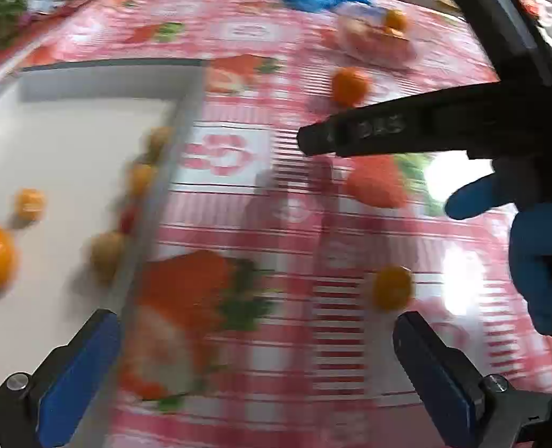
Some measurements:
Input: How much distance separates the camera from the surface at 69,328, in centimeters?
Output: 13.7 cm
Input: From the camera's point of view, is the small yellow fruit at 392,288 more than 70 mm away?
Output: yes
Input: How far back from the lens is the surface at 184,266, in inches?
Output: 6.7 in
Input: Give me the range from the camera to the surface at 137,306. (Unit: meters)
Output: 0.153 m
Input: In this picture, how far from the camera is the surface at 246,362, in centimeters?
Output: 14.3 cm
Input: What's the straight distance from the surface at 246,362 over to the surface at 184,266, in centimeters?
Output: 6.1 cm
